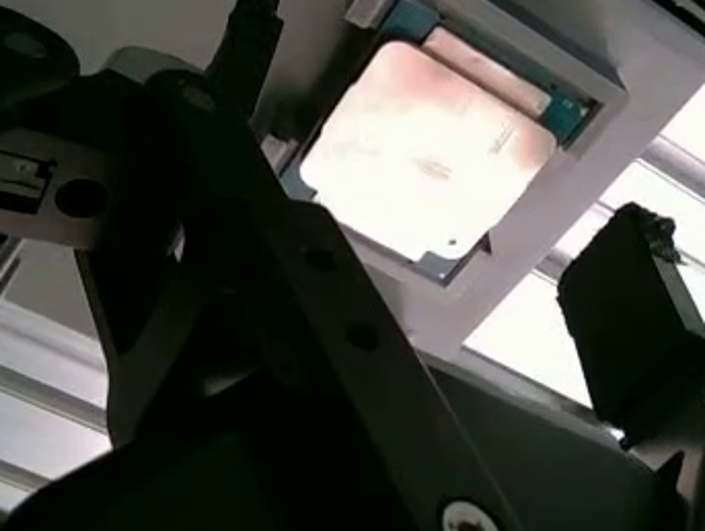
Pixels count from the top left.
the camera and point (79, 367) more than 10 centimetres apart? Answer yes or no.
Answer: yes
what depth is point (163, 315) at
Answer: 10 centimetres
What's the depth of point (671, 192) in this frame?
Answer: 19 centimetres
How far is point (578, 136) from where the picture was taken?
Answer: 16 centimetres
